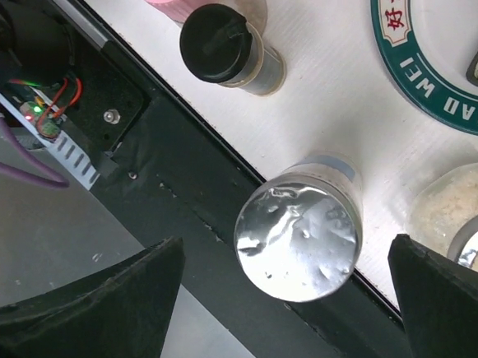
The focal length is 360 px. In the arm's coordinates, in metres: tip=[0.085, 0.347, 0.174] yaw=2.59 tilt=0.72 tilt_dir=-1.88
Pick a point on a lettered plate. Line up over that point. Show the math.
Lettered plate: at (433, 32)
Where the gripper would land: (290, 237)
Offset right in the picture ~ 0.077 m
Offset up in the picture ~ 0.119 m
Picture right, in the arm's axes = (cos(yaw), sin(yaw)) = (cos(2.59), sin(2.59)) = (-0.852, 0.524)
Picture up, in the arm's axes = (-sin(yaw), cos(yaw)) = (-0.524, -0.852)
Move = offset right * picture right + offset up * picture up = 0.077 * (-0.852, 0.524) + 0.119 * (-0.524, -0.852) = (-0.128, -0.061) m
Goal = tip + move = (0.085, 0.347) + (-0.128, -0.061) = (-0.043, 0.286) m
Length of the move = sqrt((-0.128)**2 + (-0.061)**2) = 0.142 m
Already lined up (within 0.02 m)? 0.142 >= 0.02, so no
